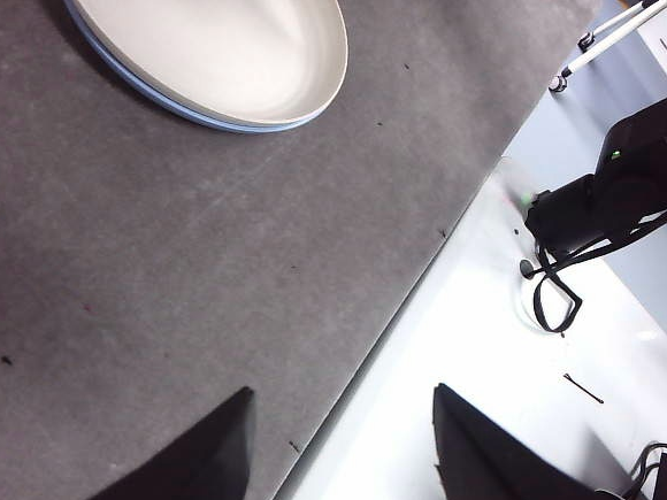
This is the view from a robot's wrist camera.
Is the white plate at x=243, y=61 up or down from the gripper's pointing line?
up
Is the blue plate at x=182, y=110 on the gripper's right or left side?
left
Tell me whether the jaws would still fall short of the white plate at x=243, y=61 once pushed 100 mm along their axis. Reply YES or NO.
YES.
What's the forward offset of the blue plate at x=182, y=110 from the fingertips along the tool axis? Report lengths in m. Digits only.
0.235
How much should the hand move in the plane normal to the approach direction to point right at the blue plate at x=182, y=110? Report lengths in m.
left: 0.102 and up: 0.053
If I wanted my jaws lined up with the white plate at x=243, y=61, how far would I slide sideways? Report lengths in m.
left: 0.074
